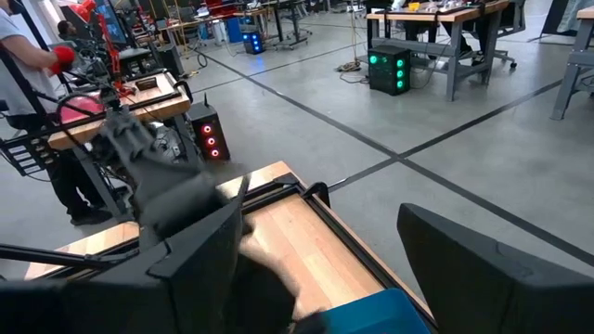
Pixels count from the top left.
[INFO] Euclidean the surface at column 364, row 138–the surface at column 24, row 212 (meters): 3.01
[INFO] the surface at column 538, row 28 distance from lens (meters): 4.68
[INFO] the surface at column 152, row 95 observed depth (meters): 2.01
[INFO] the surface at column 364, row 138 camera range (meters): 2.80
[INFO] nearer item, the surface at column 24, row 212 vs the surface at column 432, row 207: surface at column 432, row 207
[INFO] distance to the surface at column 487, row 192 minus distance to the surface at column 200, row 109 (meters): -0.74
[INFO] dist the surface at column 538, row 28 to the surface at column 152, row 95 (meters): 5.70
